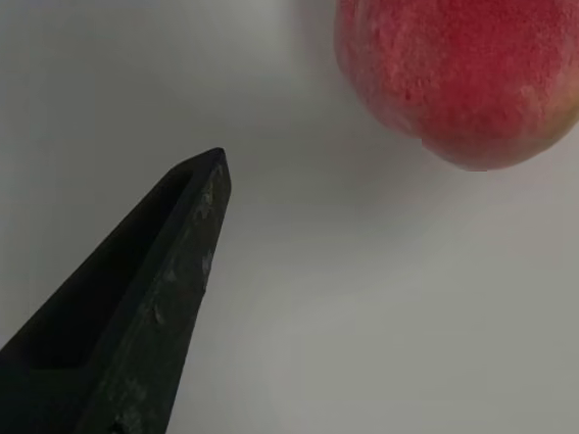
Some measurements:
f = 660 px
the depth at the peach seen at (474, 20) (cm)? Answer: 13.6 cm
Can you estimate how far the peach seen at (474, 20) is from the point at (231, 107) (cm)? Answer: 12.6 cm
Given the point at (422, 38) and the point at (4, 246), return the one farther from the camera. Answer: the point at (4, 246)
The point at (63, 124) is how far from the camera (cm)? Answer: 27.6 cm
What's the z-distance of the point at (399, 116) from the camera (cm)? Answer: 15.7 cm
